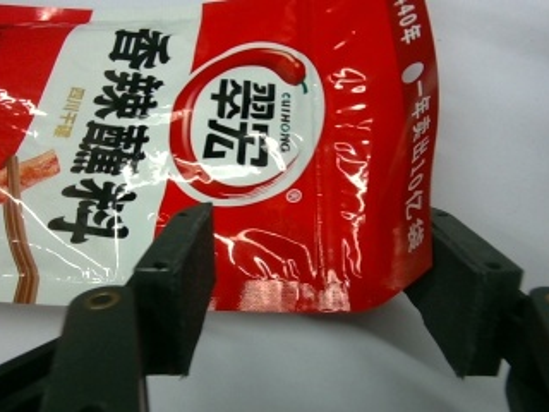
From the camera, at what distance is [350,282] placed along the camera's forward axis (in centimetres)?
11.2

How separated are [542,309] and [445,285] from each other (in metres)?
0.02

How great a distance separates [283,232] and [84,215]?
7.1 centimetres

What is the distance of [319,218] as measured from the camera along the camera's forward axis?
0.12 m

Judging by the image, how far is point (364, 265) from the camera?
0.368ft

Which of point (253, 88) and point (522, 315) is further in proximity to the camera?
point (253, 88)

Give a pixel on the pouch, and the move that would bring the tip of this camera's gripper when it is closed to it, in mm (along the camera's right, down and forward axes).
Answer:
(256, 146), offset (-16, -29, 28)

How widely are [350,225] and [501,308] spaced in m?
0.05

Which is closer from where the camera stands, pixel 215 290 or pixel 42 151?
pixel 215 290

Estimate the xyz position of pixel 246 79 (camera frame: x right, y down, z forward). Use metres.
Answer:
(-0.012, -0.054, 0.159)

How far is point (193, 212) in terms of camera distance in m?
0.09

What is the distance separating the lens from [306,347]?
0.371 ft

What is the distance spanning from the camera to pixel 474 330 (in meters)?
0.07

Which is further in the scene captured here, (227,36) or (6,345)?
(227,36)

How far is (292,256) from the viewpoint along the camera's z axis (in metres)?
0.12

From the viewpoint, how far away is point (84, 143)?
14.7cm

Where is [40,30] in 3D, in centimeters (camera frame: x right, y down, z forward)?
(-11.2, -8.4, 17.7)
